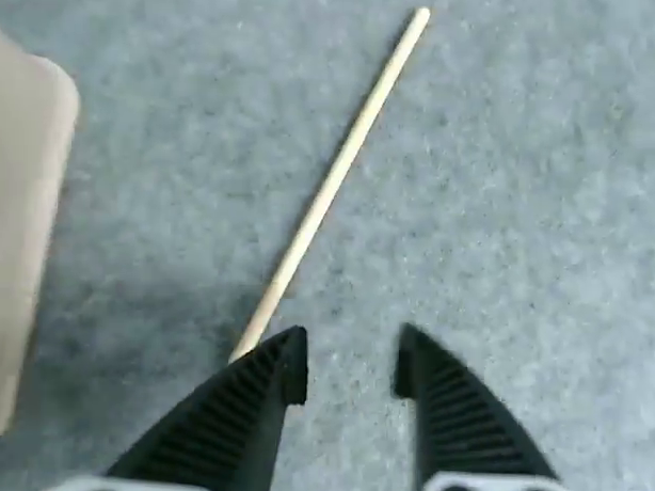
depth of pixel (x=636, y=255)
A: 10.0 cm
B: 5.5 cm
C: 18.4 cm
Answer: C
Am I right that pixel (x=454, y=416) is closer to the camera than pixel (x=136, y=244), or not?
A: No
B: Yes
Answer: B
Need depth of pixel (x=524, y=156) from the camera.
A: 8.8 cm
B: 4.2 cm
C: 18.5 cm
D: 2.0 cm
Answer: C
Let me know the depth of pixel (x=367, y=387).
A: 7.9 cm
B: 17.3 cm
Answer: B
